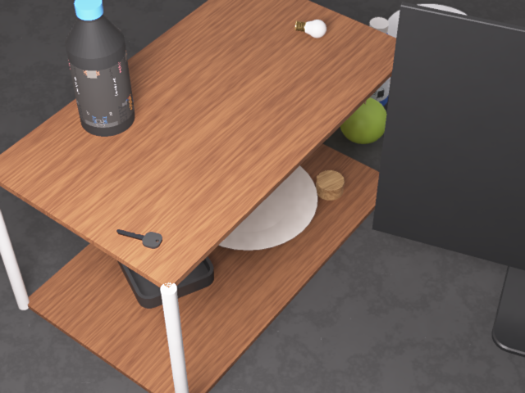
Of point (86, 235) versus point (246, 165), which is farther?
point (246, 165)

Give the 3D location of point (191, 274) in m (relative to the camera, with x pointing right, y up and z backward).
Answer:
(-0.100, -0.110, -1.297)

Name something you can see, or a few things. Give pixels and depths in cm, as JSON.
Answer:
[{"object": "cylinder", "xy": [330, 185], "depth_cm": 138.5}, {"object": "bottle", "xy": [99, 71], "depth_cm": 104.5}]

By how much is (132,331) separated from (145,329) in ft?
0.057

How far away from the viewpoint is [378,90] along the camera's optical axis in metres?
1.521

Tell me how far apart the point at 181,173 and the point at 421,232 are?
353mm

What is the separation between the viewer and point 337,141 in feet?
4.911

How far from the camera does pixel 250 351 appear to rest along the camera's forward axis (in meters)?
1.223

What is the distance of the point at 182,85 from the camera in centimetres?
118.2

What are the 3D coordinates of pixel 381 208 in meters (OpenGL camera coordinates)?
(0.158, -0.016, -1.231)

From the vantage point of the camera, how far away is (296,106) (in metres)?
1.153

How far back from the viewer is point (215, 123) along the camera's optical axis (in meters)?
1.133

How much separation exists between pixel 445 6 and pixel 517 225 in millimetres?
676

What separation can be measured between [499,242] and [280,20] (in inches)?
16.64

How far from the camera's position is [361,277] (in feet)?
4.289

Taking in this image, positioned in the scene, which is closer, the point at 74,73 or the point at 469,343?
the point at 74,73

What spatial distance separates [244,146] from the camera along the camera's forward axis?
110.6 cm

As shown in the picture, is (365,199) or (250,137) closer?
(250,137)
